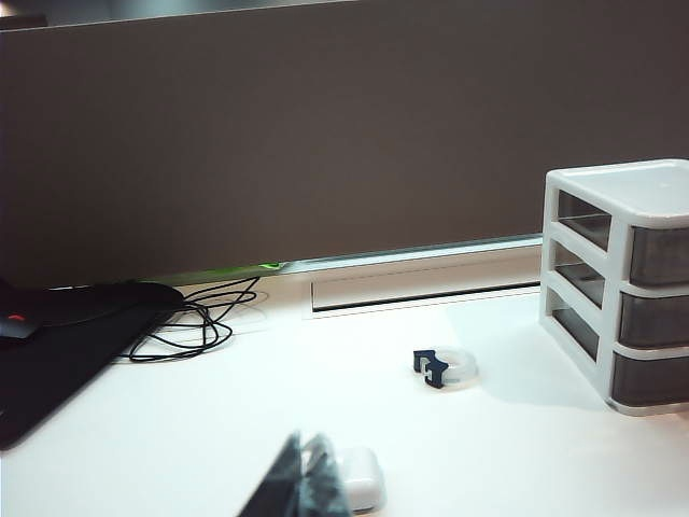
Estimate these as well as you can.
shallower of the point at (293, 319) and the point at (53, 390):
The point at (53, 390)
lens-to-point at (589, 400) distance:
0.400 m
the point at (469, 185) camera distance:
0.684 m
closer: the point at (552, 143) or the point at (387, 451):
The point at (387, 451)
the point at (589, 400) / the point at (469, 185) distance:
0.359 m
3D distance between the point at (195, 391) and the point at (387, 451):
0.202 m
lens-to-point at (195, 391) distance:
0.465 m
